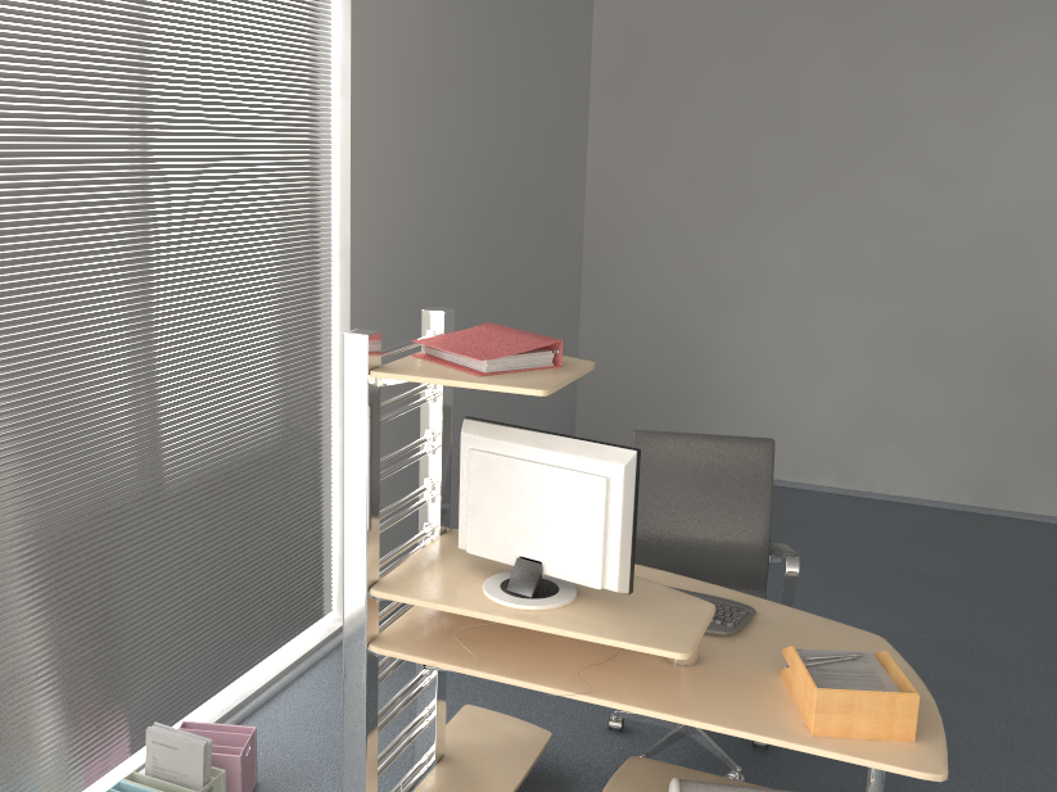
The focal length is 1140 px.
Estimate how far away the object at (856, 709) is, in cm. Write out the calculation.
Edge pixels: (781, 676), (918, 696)
True size ~ 33.0 cm
Apparent size = sqrt((918 - 781)**2 + (696 - 676)**2) = 138 px
Depth = focal length * true size / apparent size = 1140 * 33.0 / 138 = 272.6 cm
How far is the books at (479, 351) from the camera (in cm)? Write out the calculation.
Edge pixels: (429, 355), (561, 341)
True size ~ 35.0 cm
Apparent size = sqrt((561 - 429)**2 + (355 - 341)**2) = 133 px
Depth = focal length * true size / apparent size = 1140 * 35.0 / 133 = 300.0 cm
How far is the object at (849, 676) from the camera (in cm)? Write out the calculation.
Edge pixels: (786, 681), (915, 688)
True size ~ 30.6 cm
Apparent size = sqrt((915 - 786)**2 + (688 - 681)**2) = 129 px
Depth = focal length * true size / apparent size = 1140 * 30.6 / 129 = 270.4 cm
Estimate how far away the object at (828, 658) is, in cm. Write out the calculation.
Edge pixels: (802, 659), (860, 656)
True size ~ 14.3 cm
Apparent size = sqrt((860 - 802)**2 + (659 - 656)**2) = 58 px
Depth = focal length * true size / apparent size = 1140 * 14.3 / 58 = 281.1 cm
